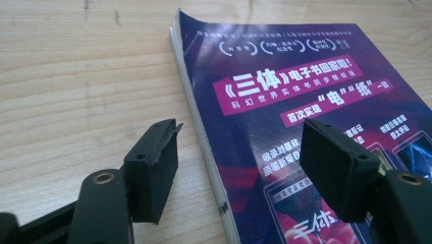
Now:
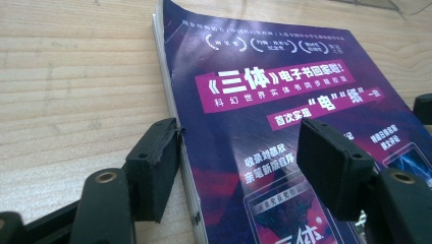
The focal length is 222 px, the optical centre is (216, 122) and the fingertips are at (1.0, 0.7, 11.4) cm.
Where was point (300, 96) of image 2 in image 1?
[310, 93]
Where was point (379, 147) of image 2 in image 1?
[389, 137]
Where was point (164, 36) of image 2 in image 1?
[183, 48]
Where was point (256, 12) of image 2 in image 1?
[263, 15]
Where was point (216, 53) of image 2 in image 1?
[230, 59]
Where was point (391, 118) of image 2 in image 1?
[401, 108]
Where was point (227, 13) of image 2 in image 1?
[236, 19]
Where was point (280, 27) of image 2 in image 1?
[288, 28]
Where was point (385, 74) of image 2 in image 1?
[394, 65]
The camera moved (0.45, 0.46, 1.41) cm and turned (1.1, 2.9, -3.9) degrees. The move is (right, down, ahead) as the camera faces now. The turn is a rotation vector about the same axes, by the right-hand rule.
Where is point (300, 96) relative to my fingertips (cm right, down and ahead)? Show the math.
Match in image 1: (310, 93)
Lens distortion: small
Corrected for the turn = (310, 93) rotated by (-1.1, -2.9, 3.9) degrees = (298, 104)
Parallax in y = 104 − 96 = 8 px, too small to triangulate
Depth by eye ≈ 14.2 cm
Right of the camera = (x − centre x) × depth / focal length = (300 − 216) × 14.2 / 222 = 5.4 cm
Down from the camera = (y − centre y) × depth / focal length = (96 − 122) × 14.2 / 222 = -1.7 cm
Offset = (right, down, depth) − fingertips = (5.4, -1.7, 14.2) − (1.0, 0.7, 11.4) = (4.4, -2.4, 2.8) cm
Would closing now pinch that exact spot? no
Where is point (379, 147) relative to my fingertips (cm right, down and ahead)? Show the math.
Match in image 1: (389, 137)
Lens distortion: small
Corrected for the turn = (389, 137) rotated by (-1.1, -2.9, 3.9) degrees = (370, 152)
Parallax in x = 370 − 379 = -9 px, too small to triangulate
Depth by eye ≈ 13.9 cm
Right of the camera = (x − centre x) × depth / focal length = (379 − 216) × 13.9 / 222 = 10.2 cm
Down from the camera = (y − centre y) × depth / focal length = (147 − 122) × 13.9 / 222 = 1.6 cm
Offset = (right, down, depth) − fingertips = (10.2, 1.6, 13.9) − (1.0, 0.7, 11.4) = (9.2, 0.9, 2.5) cm
Would closing now pinch that exact spot? no
